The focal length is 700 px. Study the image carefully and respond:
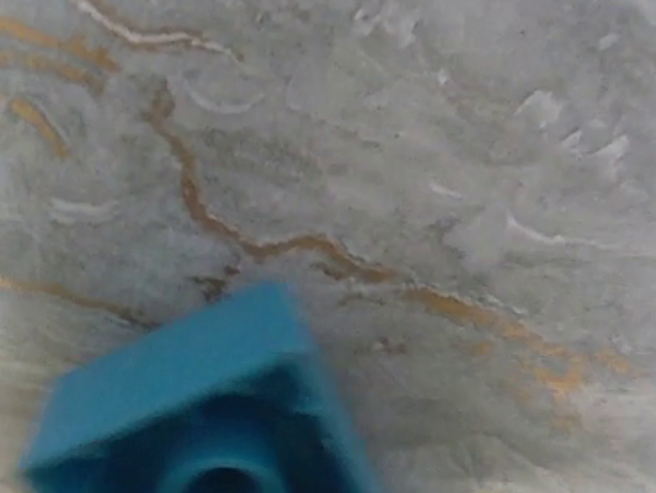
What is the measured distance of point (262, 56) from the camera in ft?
0.265

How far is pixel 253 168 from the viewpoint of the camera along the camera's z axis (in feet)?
0.278

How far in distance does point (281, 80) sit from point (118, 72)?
1.9 cm

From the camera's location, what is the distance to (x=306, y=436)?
3.02 inches

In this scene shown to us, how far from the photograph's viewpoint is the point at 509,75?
87 millimetres

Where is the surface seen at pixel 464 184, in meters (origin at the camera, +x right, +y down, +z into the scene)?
(0.017, -0.008, 0.090)

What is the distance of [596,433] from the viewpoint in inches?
4.17

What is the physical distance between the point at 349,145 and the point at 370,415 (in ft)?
0.127

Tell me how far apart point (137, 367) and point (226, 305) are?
14 millimetres

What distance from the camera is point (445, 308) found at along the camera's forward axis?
9.5 cm

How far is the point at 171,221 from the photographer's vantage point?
3.35 inches

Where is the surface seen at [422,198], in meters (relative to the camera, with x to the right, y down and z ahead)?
(0.012, -0.006, 0.090)

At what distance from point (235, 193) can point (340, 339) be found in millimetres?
25

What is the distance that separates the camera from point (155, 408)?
0.068 metres

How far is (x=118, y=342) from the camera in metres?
0.089

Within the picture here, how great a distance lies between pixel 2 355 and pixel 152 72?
0.041 meters

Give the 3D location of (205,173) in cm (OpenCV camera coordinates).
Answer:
(-1.5, -0.9, 8.4)
